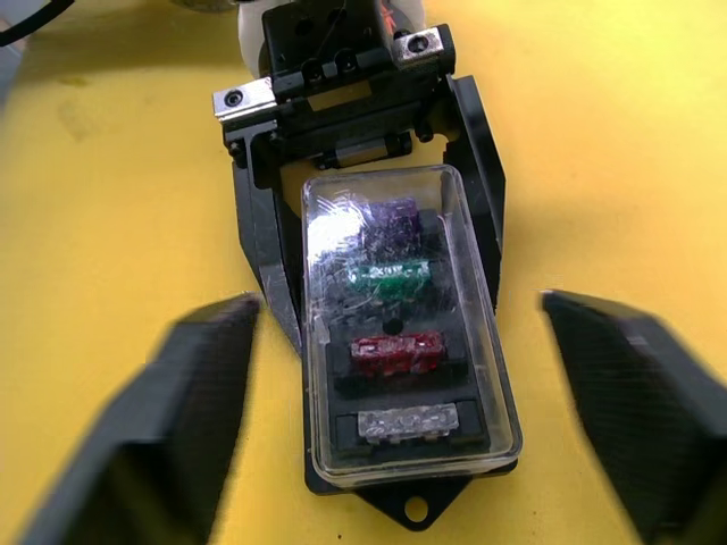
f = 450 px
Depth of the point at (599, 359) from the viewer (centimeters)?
8.1 centimeters.
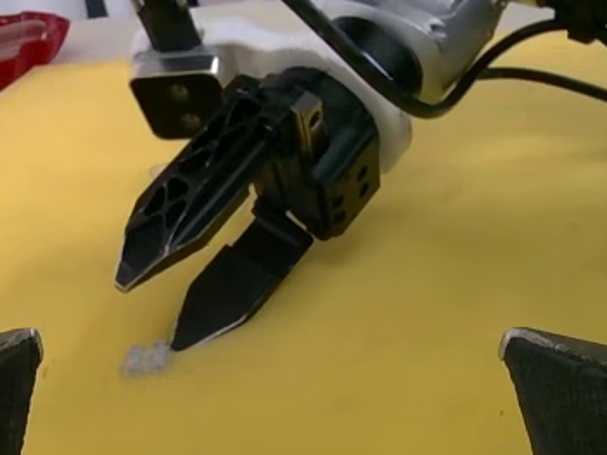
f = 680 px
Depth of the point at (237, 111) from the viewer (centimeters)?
25.2 centimeters.
